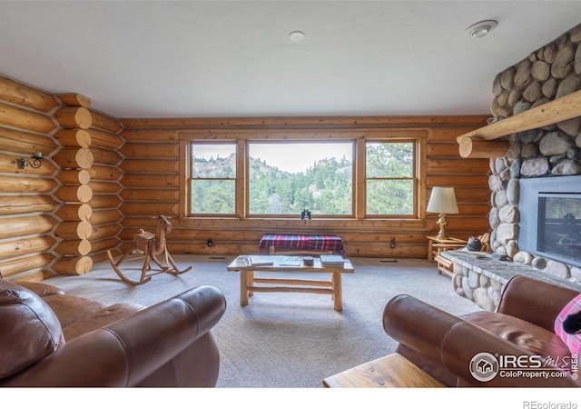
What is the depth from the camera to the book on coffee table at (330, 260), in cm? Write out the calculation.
Edge pixels: (320, 260), (344, 260)
Real size across the line of sight ≈ 24.3 cm
Size in pixels = 344 − 320 = 24 px
Focal length ≈ 260 px
Depth = focal length × real size ÷ size in pixels = 260 × 24.3 ÷ 24 = 263.2 cm
